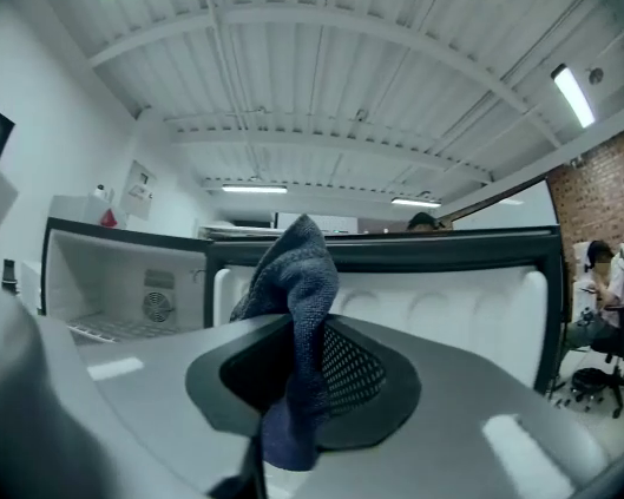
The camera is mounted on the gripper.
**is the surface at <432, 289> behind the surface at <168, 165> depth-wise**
no

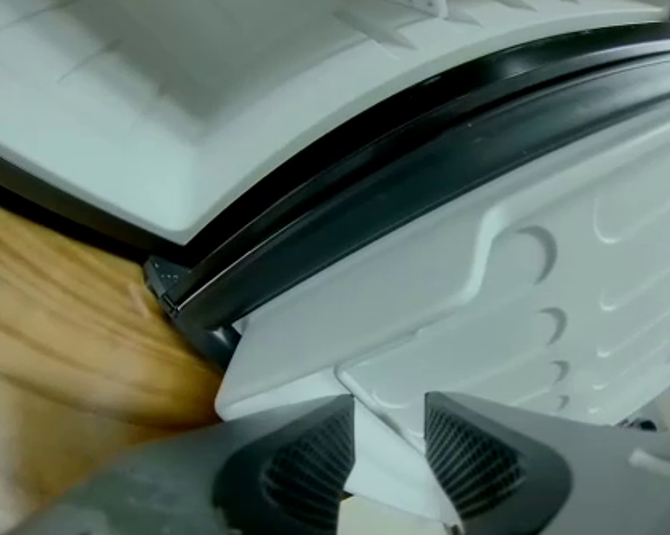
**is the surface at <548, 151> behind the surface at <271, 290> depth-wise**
no

